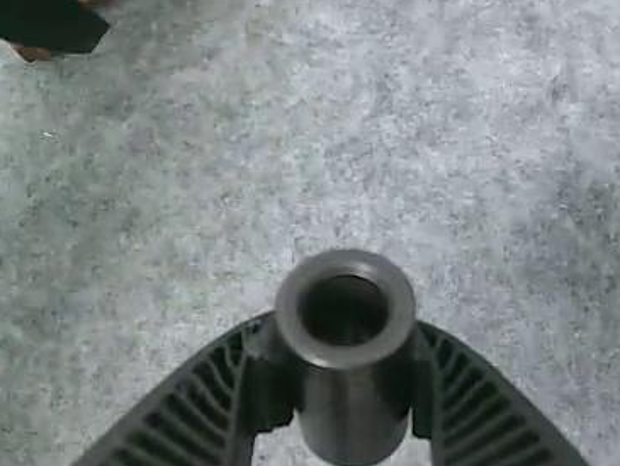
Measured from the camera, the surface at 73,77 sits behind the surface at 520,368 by 7 cm.
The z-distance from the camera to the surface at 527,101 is 22 cm.
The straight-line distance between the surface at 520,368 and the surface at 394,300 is 10 cm.
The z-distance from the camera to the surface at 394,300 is 11 cm.
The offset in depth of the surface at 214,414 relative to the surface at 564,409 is -9 cm.
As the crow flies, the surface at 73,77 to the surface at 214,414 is 19 cm.
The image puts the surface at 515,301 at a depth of 21 cm.
